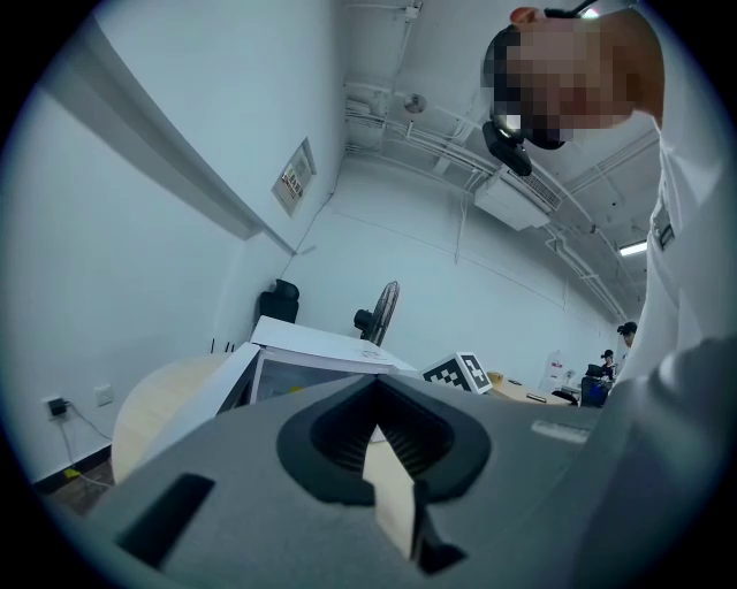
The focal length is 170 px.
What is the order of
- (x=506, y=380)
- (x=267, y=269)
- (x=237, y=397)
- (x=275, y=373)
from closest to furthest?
(x=237, y=397) → (x=275, y=373) → (x=267, y=269) → (x=506, y=380)

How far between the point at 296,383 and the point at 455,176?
113.31 inches

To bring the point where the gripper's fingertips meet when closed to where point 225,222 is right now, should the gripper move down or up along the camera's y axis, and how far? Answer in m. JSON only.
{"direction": "up", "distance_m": 0.484}

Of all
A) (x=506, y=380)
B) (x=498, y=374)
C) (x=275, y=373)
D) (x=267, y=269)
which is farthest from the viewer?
(x=506, y=380)

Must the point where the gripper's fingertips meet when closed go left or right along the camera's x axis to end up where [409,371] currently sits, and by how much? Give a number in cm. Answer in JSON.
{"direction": "right", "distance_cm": 9.5}

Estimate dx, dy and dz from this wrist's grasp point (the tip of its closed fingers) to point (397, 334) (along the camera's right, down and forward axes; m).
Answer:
(0.273, 0.427, 1.786)

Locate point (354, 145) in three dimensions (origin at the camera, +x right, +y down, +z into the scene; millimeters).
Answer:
(-241, -1890, 1850)

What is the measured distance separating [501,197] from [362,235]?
177.8cm

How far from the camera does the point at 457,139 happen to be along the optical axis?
1465mm

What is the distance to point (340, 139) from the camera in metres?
1.597

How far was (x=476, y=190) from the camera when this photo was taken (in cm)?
203.0

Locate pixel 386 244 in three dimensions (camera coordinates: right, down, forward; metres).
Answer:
(0.159, -0.548, 1.977)

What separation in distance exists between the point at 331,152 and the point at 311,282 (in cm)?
144.0

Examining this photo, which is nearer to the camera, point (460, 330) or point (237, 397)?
point (237, 397)

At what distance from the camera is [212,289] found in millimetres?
910

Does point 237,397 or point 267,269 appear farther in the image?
point 267,269

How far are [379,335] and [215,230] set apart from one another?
53.38 inches

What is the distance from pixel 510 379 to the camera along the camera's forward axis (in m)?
1.984

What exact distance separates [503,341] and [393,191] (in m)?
2.532

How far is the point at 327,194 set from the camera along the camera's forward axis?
1936mm

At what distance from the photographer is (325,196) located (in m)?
1.887

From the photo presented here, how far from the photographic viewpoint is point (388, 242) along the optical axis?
1983 mm

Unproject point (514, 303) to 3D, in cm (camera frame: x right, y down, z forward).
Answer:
(205.7, 17.2, 211.9)

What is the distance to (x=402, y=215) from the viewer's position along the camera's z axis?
203.0 centimetres

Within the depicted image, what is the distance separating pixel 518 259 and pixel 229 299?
351.3 centimetres

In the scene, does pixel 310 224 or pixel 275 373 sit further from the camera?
pixel 310 224

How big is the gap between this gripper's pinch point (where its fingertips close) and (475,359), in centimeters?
19.4
